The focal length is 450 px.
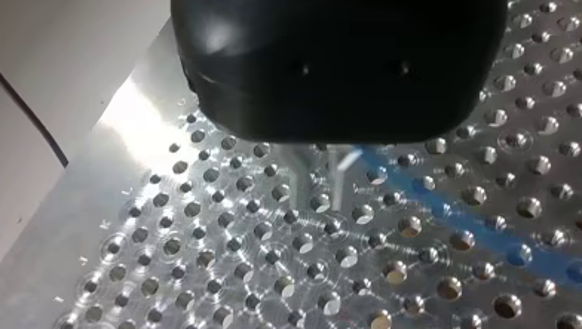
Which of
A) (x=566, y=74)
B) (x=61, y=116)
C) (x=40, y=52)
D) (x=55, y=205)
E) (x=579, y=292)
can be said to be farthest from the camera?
(x=40, y=52)

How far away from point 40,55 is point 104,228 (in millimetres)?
180

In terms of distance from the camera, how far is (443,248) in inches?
6.94

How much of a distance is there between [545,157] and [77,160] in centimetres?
23.7

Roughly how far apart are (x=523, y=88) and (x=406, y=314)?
0.115 m

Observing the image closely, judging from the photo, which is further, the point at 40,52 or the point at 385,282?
the point at 40,52

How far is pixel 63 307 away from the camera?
21.0 cm

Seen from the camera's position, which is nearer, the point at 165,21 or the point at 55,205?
the point at 55,205

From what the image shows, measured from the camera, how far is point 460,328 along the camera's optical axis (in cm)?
15.9

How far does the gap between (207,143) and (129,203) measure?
5.0cm

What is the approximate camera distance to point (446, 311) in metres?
0.164

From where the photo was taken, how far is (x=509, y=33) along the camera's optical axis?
0.728 ft

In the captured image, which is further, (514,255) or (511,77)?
(511,77)

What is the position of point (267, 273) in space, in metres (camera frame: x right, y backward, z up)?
(-0.010, -0.191, -0.047)

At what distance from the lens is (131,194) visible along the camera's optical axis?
23.4 cm

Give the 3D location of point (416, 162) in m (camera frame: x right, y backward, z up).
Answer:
(0.055, -0.199, 0.001)

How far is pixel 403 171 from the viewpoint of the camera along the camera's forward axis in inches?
7.83

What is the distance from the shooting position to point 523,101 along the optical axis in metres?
0.200

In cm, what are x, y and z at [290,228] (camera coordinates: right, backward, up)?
(0.0, -19.9, -2.9)

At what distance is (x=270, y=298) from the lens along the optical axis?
0.605 ft

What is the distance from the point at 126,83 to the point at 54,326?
0.485 feet

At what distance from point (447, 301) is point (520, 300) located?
0.024 meters

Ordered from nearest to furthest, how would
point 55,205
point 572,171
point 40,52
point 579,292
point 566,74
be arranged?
1. point 579,292
2. point 572,171
3. point 566,74
4. point 55,205
5. point 40,52
